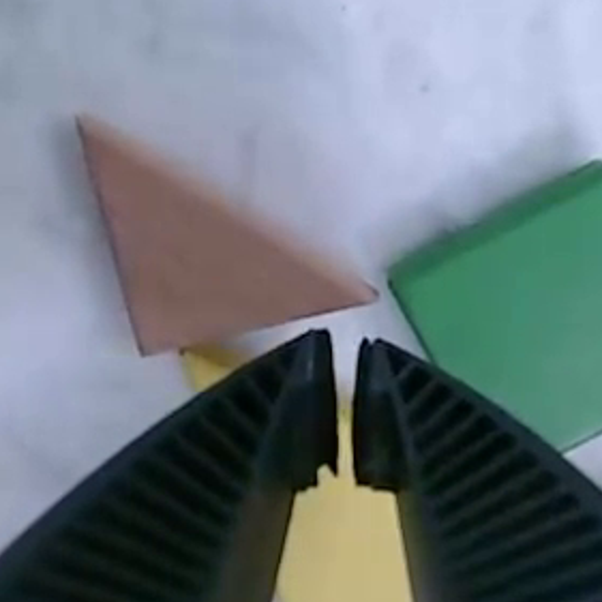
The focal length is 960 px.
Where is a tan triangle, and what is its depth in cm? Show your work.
Position in the image: (206, 273)
Endpoints: (141, 348), (230, 204)
Apparent span = √((230 - 141)² + (348 - 204)²) = 169 px
Real span ≈ 2.4 cm
Depth = focal length · real span / apparent span = 960 · 2.4 / 169 = 13.6 cm
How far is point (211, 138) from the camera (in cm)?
14.0
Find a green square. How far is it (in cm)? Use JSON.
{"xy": [545, 305], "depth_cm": 13.6}
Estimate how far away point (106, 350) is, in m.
0.14
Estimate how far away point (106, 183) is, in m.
0.13
